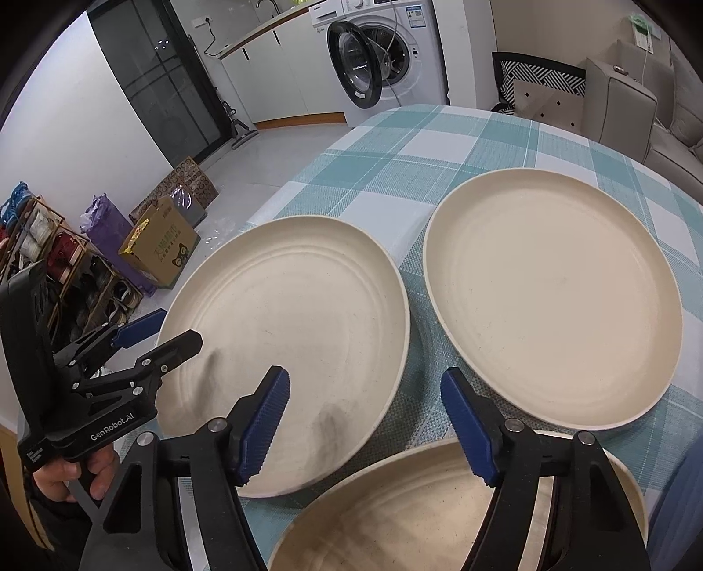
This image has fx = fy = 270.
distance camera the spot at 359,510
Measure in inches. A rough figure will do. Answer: around 4 inches
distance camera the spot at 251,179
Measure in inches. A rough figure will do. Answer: around 53 inches
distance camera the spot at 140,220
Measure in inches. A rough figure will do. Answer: around 35 inches
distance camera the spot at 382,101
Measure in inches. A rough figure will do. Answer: around 42 inches
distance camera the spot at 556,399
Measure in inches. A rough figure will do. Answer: around 4 inches
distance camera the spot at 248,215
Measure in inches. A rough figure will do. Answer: around 45 inches
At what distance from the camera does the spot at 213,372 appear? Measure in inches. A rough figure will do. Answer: around 7 inches
